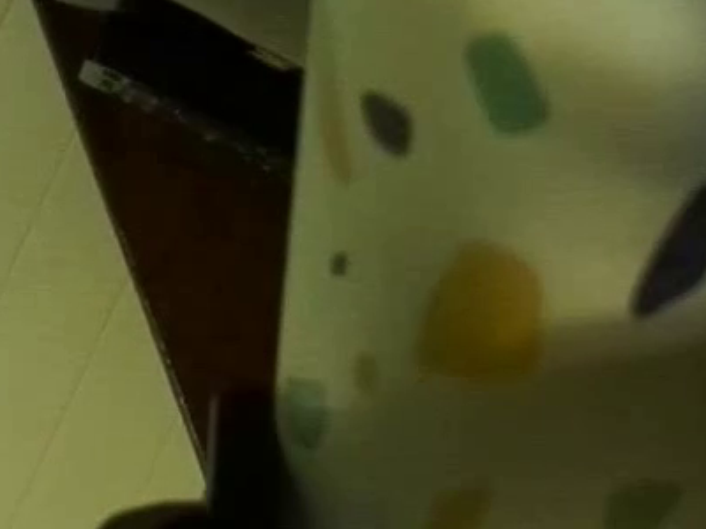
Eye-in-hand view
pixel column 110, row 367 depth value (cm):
100
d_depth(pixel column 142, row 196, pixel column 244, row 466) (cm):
41
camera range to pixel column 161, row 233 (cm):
55
